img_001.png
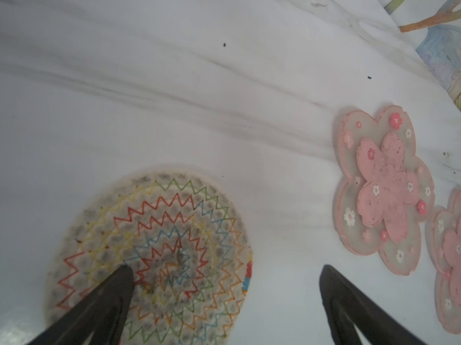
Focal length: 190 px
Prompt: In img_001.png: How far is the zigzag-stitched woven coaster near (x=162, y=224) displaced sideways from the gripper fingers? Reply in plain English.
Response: Looks like 3.5 centimeters to the left.

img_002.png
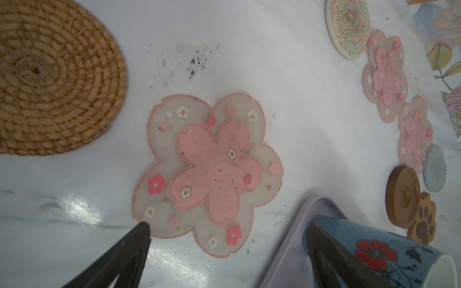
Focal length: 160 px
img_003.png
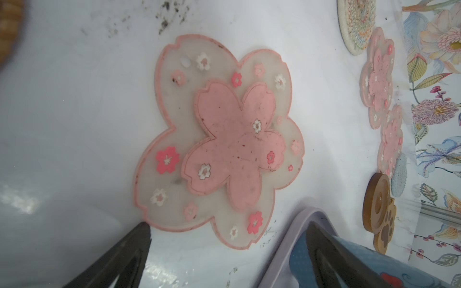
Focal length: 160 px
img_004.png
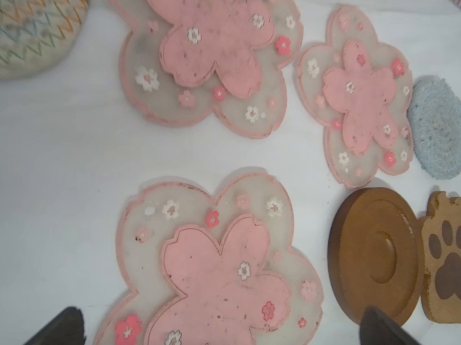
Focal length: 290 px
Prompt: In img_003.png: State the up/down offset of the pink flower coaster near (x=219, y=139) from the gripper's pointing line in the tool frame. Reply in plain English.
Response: Offset is 3.4 centimeters up.

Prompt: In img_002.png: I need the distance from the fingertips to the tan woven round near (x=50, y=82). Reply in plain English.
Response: Looks like 15.0 centimeters.

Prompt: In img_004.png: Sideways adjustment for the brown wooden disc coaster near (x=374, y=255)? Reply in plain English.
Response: Looks like 12.8 centimeters to the right.

